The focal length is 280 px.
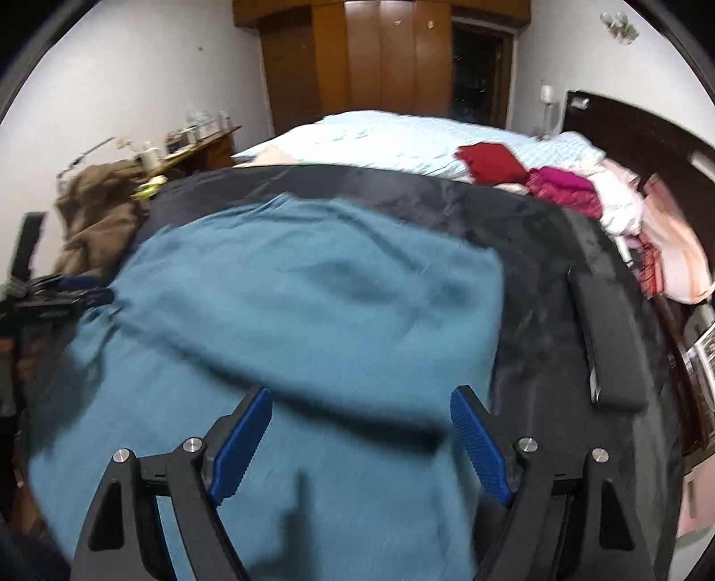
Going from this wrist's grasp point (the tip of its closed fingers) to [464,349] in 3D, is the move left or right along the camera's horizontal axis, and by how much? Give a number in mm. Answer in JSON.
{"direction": "right", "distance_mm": 65}

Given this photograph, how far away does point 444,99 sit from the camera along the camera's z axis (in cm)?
231.9

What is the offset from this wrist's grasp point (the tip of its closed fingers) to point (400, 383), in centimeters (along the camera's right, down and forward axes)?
(2.2, 0.3, 2.4)

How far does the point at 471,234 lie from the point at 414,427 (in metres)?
0.25

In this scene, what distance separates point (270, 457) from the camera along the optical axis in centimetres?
14.3

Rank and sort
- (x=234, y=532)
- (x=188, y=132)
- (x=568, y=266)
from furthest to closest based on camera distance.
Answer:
1. (x=188, y=132)
2. (x=568, y=266)
3. (x=234, y=532)

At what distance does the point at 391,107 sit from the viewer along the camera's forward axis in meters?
2.51

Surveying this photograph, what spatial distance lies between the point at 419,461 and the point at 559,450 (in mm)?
104

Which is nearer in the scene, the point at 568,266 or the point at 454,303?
the point at 454,303

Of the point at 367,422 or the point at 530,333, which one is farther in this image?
the point at 530,333

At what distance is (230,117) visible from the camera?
2.44 meters

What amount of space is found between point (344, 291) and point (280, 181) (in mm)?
353

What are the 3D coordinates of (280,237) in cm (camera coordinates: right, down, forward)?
(-9.3, -8.9, 30.3)

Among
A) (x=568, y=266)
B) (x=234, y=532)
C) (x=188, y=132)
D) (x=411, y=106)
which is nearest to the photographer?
(x=234, y=532)

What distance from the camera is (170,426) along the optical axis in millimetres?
152

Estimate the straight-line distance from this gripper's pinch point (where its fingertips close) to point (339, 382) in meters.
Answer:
0.03

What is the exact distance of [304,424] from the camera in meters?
0.16

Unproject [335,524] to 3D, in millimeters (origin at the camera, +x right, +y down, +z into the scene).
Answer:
(-14, 111, 115)

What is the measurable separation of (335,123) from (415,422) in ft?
5.84

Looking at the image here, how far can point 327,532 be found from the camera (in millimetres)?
112

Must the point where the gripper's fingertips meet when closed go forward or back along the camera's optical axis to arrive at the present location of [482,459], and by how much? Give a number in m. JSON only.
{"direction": "back", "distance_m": 0.053}

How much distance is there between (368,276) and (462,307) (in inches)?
3.23

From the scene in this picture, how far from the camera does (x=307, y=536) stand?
11.2 centimetres

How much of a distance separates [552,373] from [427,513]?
14.3 cm

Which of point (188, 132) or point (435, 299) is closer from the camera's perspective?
point (435, 299)

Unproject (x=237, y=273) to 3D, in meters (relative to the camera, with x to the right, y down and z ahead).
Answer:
(-0.127, -0.043, 0.263)

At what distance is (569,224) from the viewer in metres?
0.33
